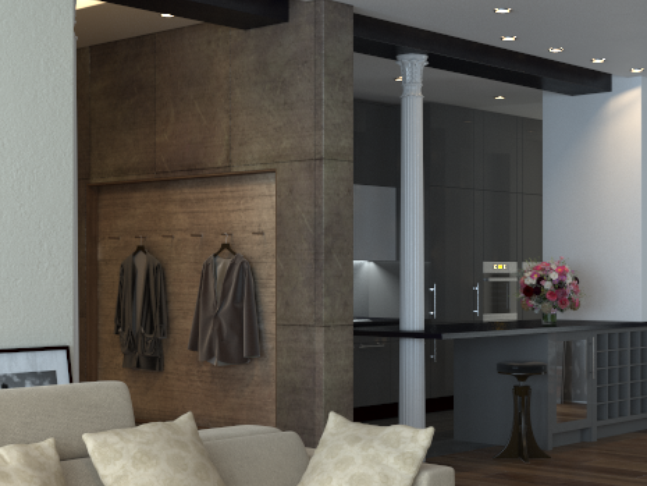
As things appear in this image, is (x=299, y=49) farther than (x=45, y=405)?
Yes

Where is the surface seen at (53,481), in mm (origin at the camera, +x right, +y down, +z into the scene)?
(-878, 776, 4041)

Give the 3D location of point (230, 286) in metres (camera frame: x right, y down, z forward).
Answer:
(-0.60, 0.28, 8.00)

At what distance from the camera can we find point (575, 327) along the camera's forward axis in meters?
9.47

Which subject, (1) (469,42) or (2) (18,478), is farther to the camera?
(1) (469,42)

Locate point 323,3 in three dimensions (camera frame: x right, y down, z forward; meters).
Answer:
(0.00, -1.44, 7.48)

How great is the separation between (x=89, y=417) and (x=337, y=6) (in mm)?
3888

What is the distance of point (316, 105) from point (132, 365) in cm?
247

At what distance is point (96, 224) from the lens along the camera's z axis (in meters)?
9.16

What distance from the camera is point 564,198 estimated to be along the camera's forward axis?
35.4ft

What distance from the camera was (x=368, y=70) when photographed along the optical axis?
10091 mm

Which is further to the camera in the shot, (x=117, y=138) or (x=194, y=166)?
(x=117, y=138)

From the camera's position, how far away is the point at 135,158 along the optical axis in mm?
8702

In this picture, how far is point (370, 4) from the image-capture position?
7648mm

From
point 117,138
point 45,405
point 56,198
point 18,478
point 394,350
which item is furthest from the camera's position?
point 394,350

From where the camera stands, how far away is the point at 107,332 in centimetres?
907

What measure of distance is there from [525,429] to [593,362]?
118 centimetres

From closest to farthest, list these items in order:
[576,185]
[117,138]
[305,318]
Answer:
[305,318] < [117,138] < [576,185]

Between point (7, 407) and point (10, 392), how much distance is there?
63mm

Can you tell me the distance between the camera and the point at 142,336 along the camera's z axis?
28.3 ft

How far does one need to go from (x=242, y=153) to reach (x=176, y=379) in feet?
5.55

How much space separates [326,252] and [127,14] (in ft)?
6.74

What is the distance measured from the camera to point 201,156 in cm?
822
